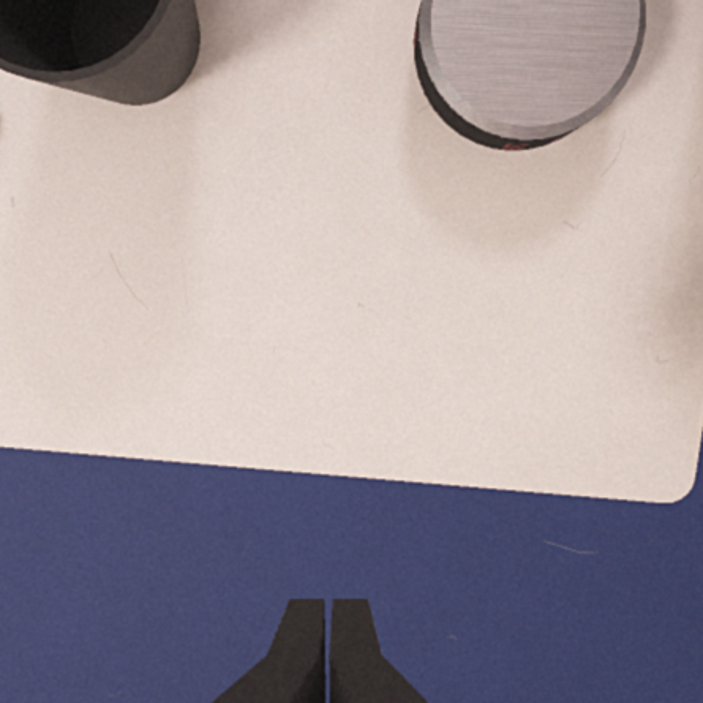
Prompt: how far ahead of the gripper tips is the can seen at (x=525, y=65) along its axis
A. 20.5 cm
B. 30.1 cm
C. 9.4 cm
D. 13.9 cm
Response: D

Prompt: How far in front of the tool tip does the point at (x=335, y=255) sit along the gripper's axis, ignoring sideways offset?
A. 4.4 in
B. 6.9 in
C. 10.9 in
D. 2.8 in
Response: B

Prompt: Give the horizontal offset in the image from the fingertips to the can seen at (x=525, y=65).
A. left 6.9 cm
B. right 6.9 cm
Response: B

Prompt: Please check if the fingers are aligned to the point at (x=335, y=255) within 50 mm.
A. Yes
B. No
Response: B

